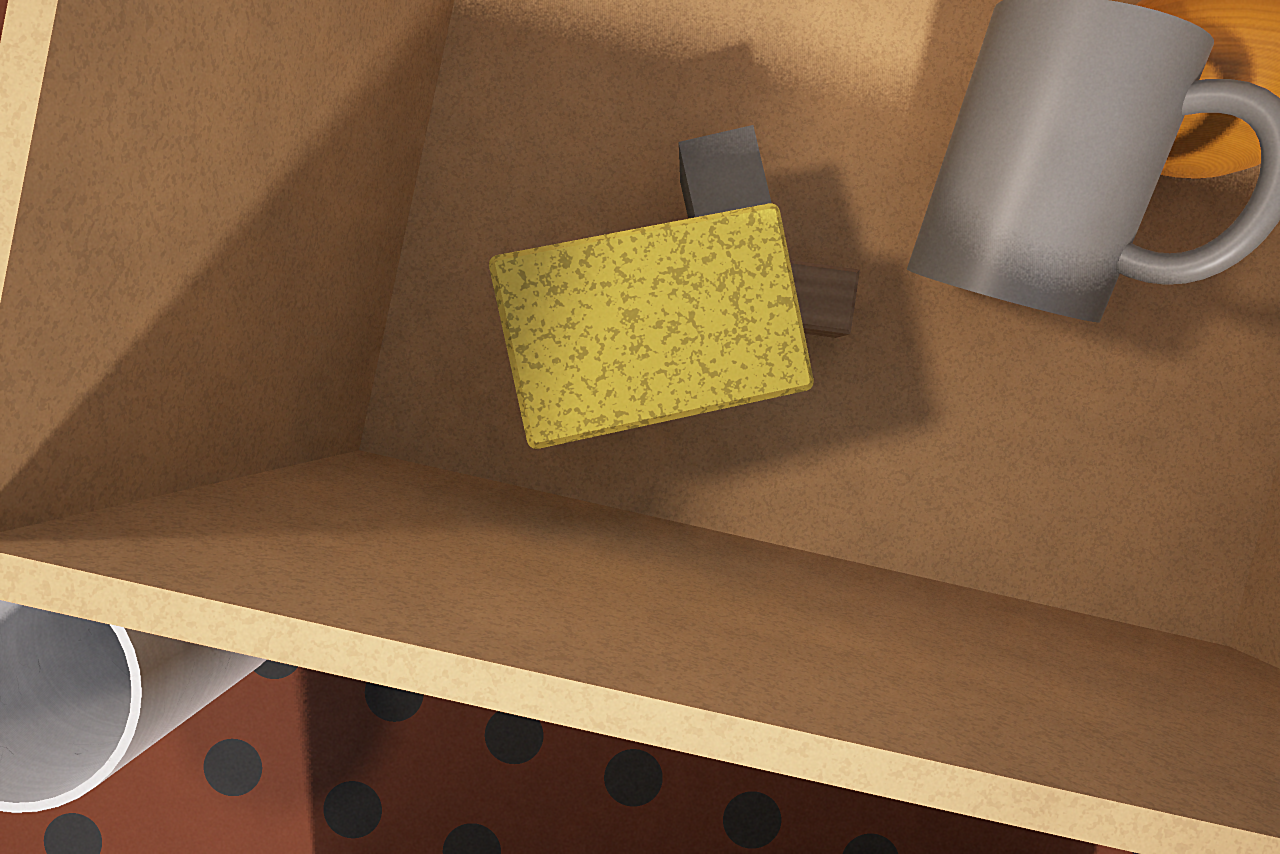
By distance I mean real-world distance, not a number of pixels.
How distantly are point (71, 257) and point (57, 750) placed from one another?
215 mm

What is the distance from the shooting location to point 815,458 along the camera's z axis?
0.367 m

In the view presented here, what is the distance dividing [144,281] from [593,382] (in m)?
0.126

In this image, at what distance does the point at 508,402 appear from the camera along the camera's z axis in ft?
1.202

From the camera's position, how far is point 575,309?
269 mm

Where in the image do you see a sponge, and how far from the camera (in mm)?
(651, 324), 272 mm

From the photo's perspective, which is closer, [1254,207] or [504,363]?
[1254,207]

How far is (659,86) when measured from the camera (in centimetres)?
36.0

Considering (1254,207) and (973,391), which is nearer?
(1254,207)

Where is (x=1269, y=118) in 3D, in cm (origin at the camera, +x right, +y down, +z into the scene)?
(18.6, -9.1, 25.5)

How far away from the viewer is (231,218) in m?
0.219

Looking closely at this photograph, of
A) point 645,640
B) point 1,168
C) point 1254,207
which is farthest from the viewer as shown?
point 1254,207

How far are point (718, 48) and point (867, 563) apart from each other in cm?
22.6

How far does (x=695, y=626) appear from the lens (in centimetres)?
20.6

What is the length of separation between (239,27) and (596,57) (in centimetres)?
18.4

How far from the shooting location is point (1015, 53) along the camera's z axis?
0.893 ft

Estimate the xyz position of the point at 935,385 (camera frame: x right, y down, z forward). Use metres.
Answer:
(0.126, -0.018, 0.366)

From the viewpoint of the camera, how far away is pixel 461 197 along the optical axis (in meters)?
0.362
